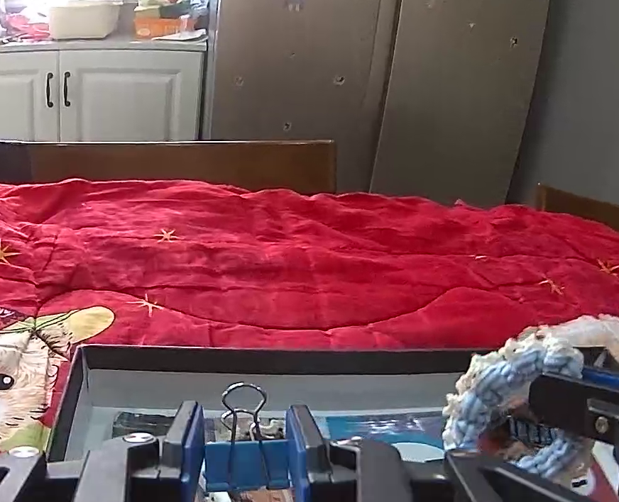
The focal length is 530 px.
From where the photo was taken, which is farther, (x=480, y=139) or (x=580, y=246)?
(x=480, y=139)

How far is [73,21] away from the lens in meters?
1.478

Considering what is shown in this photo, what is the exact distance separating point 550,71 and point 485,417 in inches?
60.06

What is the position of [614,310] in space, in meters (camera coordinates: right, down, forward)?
(0.286, 0.049, 0.431)

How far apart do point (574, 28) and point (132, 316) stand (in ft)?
4.908

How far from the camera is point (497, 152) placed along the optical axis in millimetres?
1486

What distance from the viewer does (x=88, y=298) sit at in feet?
1.081

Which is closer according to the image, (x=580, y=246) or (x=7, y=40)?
(x=580, y=246)

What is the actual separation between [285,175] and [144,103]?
1084 millimetres

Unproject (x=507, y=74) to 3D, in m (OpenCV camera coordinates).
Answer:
(0.574, -0.506, 1.384)

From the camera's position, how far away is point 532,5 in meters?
1.304

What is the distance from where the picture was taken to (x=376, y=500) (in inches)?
3.04

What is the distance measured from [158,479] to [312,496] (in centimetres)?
3.0

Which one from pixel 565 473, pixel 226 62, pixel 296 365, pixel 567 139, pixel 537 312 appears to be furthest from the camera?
pixel 567 139

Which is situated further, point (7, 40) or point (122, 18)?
point (122, 18)

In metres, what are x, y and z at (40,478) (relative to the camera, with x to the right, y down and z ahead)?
(-0.047, 0.041, 0.079)

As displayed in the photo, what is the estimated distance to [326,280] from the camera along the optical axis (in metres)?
0.395

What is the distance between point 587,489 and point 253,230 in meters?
0.326

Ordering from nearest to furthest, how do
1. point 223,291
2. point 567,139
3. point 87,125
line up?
point 223,291
point 567,139
point 87,125

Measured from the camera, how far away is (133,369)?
9.42 inches

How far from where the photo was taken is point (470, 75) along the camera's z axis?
1.363 meters

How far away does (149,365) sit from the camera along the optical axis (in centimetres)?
24.1

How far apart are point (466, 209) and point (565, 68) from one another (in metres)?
1.092
